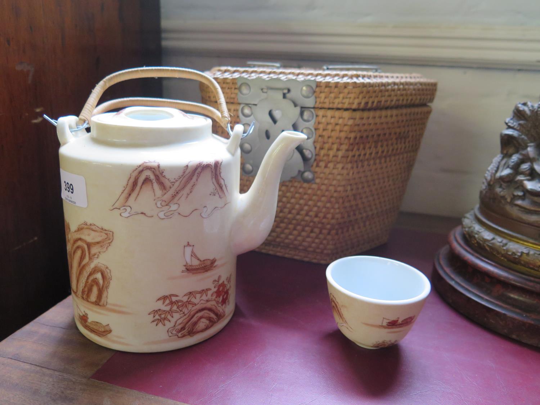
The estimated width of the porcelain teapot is 7 inches.
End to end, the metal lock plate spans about 3 inches.
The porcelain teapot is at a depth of 15 inches.
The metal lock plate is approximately 2 inches in width.
